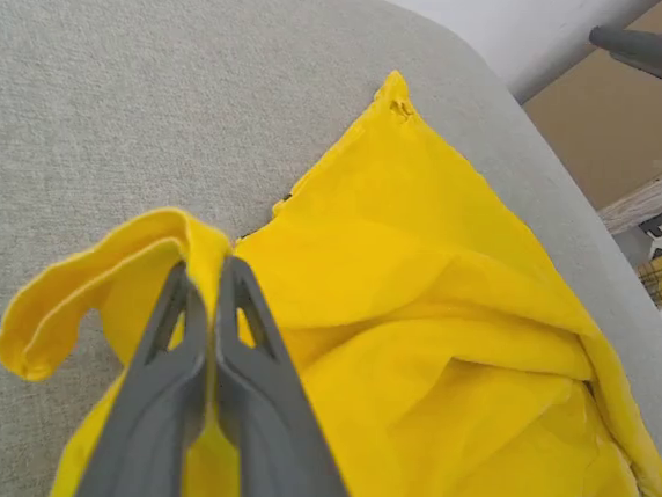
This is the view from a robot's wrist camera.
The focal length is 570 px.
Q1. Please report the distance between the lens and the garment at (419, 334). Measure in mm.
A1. Looks like 266 mm.

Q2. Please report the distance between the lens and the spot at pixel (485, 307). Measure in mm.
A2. Looks like 308 mm.

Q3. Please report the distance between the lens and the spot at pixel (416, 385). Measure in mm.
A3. Looks like 256 mm.

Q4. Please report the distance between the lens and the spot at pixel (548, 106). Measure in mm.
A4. Looks like 1126 mm.

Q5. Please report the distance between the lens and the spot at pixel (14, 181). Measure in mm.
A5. Looks like 190 mm.

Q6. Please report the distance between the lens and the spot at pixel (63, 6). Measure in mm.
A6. Looks like 252 mm.

